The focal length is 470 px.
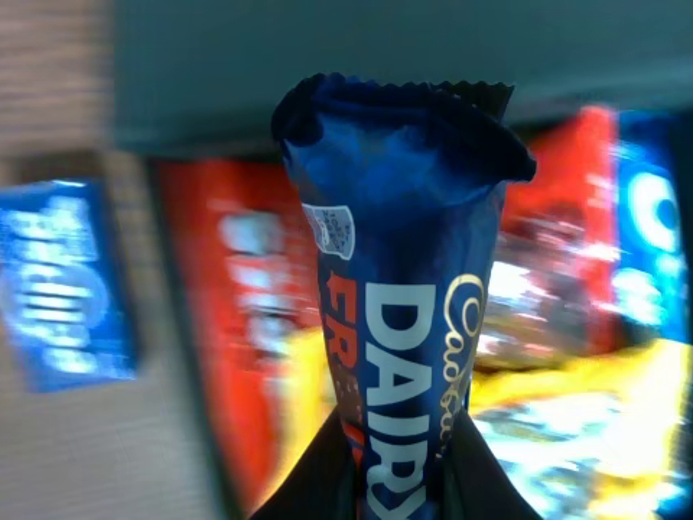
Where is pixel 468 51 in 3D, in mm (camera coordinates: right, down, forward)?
(35, -60, 131)

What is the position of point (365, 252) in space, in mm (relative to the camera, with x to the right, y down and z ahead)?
(3, -1, 61)

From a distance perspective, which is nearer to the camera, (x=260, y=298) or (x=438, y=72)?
(x=438, y=72)

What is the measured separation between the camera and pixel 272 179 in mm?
150

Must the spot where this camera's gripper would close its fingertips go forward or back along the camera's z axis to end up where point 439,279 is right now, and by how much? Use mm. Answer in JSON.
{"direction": "back", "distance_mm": 34}

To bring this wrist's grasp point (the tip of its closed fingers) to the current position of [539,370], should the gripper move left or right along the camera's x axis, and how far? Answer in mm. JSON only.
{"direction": "right", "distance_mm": 60}

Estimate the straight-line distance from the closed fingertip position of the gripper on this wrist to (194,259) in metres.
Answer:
0.081

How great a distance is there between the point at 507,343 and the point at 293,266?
78 millimetres

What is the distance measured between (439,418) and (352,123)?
1.71 inches

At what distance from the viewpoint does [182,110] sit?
12.9 centimetres

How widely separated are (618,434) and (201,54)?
0.602 ft

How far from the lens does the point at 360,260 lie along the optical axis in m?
0.062

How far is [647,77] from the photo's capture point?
0.406 feet

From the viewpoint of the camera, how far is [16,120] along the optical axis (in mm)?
193

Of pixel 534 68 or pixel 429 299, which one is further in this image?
pixel 534 68

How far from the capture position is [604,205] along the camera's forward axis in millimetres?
154

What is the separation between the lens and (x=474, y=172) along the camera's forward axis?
61 millimetres

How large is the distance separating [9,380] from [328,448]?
0.194 meters

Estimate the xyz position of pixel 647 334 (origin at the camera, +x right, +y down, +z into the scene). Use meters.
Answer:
(0.113, 0.028, 0.164)

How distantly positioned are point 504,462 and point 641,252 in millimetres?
93

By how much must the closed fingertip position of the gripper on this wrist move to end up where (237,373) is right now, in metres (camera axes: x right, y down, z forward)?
(-0.042, 0.001, 0.053)

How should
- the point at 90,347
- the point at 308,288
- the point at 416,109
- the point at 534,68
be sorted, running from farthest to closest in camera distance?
the point at 90,347
the point at 308,288
the point at 534,68
the point at 416,109

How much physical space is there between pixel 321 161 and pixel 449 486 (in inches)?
1.88

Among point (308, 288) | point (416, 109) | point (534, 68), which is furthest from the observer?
point (308, 288)

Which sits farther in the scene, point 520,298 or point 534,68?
point 520,298

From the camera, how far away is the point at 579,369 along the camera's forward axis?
0.159m

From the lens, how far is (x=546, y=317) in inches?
6.18
